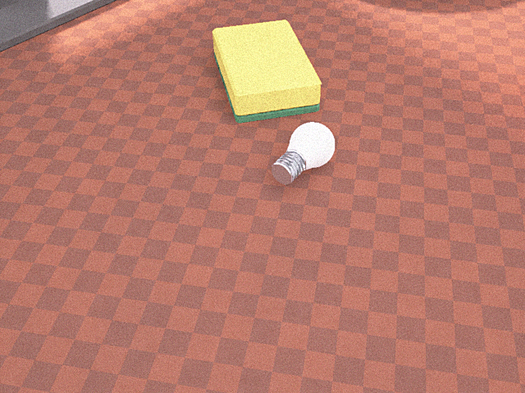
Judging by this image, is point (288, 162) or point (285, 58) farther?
point (285, 58)

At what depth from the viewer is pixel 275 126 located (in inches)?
17.24

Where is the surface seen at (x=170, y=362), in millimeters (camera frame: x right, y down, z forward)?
(-46, 83, 299)

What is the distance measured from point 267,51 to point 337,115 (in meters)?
0.075

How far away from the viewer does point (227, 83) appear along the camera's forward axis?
451 millimetres

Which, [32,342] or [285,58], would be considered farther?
[285,58]

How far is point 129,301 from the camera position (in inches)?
12.84

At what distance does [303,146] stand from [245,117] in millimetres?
72

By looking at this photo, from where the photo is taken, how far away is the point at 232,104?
443mm

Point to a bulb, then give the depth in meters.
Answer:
[304,152], 0.381 meters

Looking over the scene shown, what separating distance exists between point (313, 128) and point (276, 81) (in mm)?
65

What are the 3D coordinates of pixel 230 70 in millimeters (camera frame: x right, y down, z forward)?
(-23, -93, 443)

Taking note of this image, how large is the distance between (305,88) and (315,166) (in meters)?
0.070

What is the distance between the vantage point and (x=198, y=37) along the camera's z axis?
0.534 m

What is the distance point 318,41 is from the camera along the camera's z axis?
0.526 meters

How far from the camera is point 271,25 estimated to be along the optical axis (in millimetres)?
492

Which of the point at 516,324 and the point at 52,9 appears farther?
the point at 52,9

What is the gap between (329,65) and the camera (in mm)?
497
